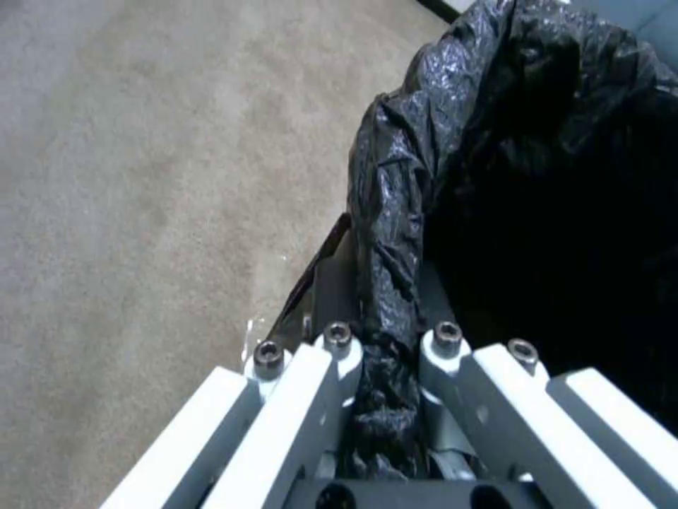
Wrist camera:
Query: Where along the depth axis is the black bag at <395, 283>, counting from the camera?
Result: 10.1 centimetres.
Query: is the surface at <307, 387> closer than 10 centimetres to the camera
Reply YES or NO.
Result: YES.
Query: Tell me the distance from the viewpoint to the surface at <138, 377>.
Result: 38.6 centimetres.
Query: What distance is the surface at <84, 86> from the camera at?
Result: 53.0 centimetres.
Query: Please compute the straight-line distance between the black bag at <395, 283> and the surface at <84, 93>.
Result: 62.0 centimetres.
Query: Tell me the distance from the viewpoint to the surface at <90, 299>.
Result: 40.0 centimetres.
